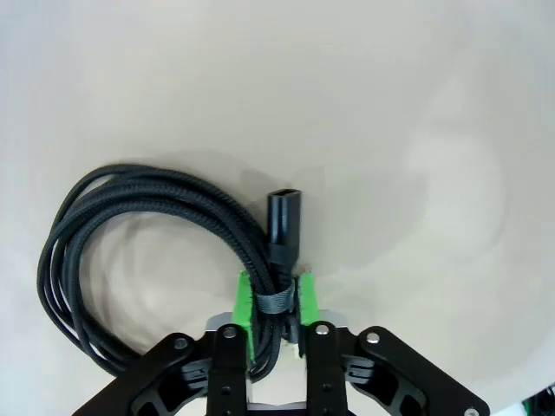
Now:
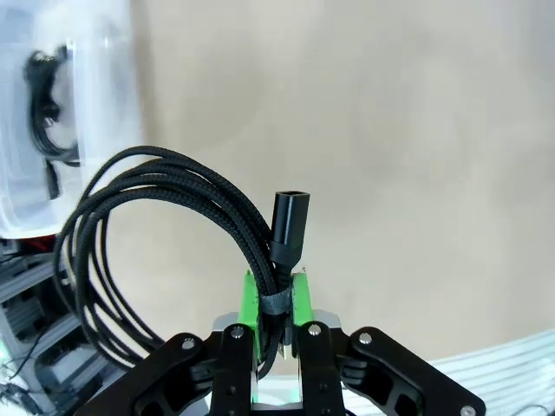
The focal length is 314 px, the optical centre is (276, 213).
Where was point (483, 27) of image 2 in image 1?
[335, 11]
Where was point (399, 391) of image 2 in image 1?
on the gripper
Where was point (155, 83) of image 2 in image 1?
out of view
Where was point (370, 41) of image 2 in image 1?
[49, 64]
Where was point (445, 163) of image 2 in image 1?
[185, 305]
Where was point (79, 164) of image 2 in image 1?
out of view
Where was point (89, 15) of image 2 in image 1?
out of view
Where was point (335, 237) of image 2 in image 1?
[51, 360]
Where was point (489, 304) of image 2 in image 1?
out of view
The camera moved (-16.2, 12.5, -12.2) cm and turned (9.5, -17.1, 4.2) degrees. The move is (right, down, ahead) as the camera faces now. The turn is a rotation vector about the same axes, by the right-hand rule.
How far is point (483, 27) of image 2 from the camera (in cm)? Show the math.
Same point in image 1: (335, 11)
Lens distortion: too large to triangulate
Depth ≈ 23.2 cm
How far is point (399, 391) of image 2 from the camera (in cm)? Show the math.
Same point in image 1: it moves with the camera, so can't triangulate
Depth ≈ 8.4 cm
